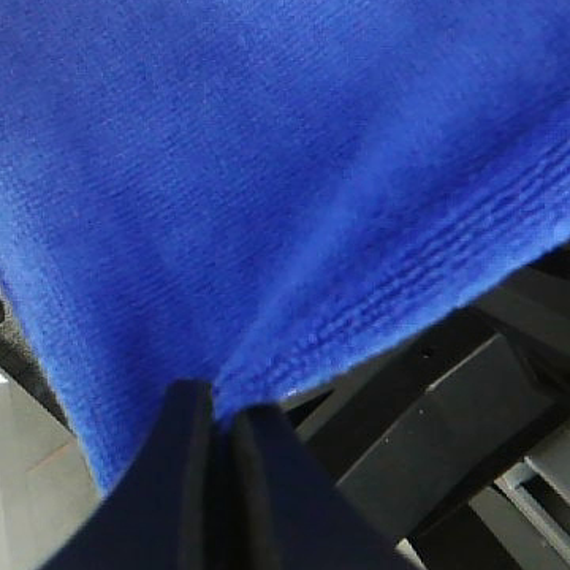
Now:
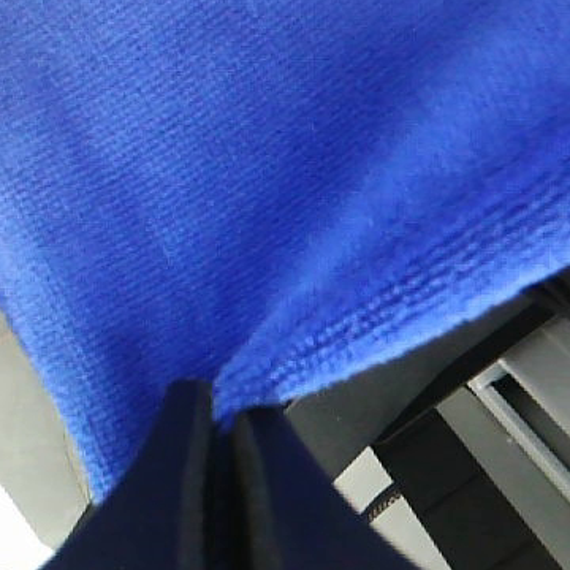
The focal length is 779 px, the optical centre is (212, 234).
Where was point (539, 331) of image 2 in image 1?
[561, 430]
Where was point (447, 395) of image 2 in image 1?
[478, 490]
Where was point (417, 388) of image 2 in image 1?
[450, 482]
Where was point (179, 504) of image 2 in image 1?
on the gripper
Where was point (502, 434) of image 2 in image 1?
[535, 534]
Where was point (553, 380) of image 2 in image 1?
out of view
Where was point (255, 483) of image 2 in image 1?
on the gripper
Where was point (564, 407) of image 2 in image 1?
out of view
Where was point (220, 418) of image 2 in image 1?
on the gripper
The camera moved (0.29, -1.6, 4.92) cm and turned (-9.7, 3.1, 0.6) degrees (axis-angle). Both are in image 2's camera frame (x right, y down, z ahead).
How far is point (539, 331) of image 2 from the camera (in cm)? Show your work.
Match in image 1: (561, 430)
Lens distortion: small
Without the rotation = (561, 430) rotated by (9.7, -3.1, -0.6) degrees = (504, 288)
Shift in y = 288 - 331 = -43 px
Pixels from centre = 288 - 234 = 54 px
Depth = (focal length × move down - pixels from centre × move ahead) / shift = (779 × (-1.6) - 54 × 4.92) / (-43) = (-1246.4 - 265.68) / (-43) = -1512.08 / (-43) = 35.2 cm
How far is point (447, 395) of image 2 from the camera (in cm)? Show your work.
Match in image 1: (478, 490)
Lens distortion: small
Without the rotation = (478, 490) rotated by (9.7, -3.1, -0.6) degrees = (424, 345)
Shift in y = 345 - 395 = -50 px
Pixels from centre = 345 - 234 = 111 px
Depth = (focal length × move down - pixels from centre × move ahead) / shift = (779 × (-1.6) - 111 × 4.92) / (-50) = (-1246.4 - 546.12) / (-50) = -1792.52 / (-50) = 35.9 cm
